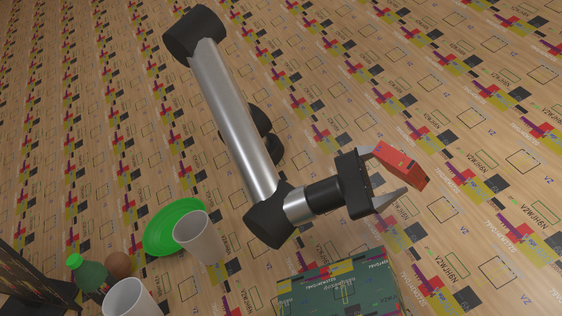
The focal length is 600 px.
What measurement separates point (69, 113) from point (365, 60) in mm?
1108

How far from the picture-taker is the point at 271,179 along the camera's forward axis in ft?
3.48

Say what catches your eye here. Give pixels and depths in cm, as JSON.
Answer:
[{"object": "ball", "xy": [118, 264], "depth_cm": 130.4}, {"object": "box", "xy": [401, 165], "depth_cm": 94.7}, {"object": "cup", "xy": [204, 242], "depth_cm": 119.5}, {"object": "plate", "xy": [164, 224], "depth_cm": 140.2}]

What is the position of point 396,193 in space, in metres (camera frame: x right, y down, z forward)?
(0.187, 0.058, 0.975)

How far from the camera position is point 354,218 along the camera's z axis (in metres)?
1.00

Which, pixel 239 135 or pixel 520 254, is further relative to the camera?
pixel 239 135

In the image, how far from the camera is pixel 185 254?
1.30m

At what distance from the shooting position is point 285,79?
162.7 cm

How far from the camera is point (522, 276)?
0.93 meters

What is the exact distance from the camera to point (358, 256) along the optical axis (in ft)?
3.35

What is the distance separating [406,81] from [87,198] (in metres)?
0.91

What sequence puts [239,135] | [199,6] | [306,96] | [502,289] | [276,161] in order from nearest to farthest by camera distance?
[502,289] → [239,135] → [199,6] → [276,161] → [306,96]

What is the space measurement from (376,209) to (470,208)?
197 millimetres

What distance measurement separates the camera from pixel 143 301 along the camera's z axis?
3.717 ft

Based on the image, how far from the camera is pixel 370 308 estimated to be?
939mm

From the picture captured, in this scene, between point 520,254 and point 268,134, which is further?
point 268,134

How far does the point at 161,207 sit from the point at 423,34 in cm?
77.4

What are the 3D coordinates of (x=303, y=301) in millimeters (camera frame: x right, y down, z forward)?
(37, 241, 1005)
